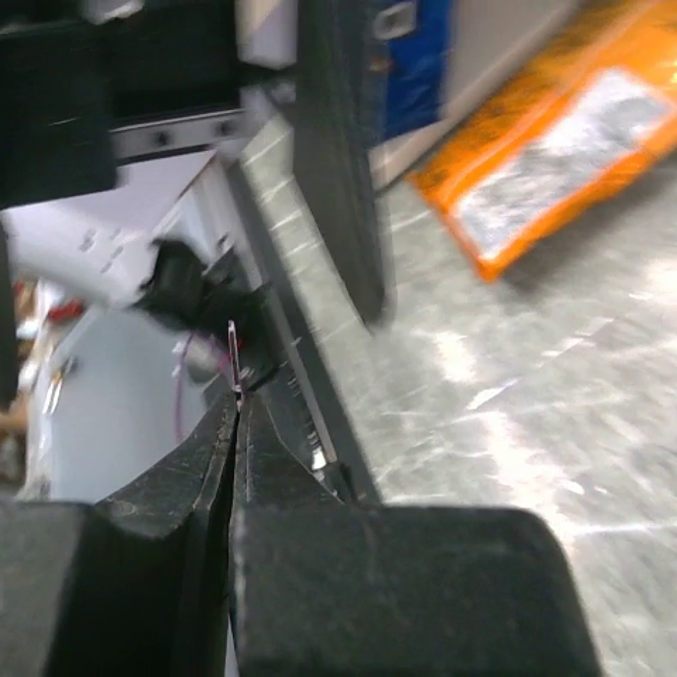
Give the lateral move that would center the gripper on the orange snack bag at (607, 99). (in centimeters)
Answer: right: 24.2 centimeters
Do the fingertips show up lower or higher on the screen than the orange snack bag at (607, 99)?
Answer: lower
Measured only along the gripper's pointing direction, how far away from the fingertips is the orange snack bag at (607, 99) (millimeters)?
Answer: 288 millimeters
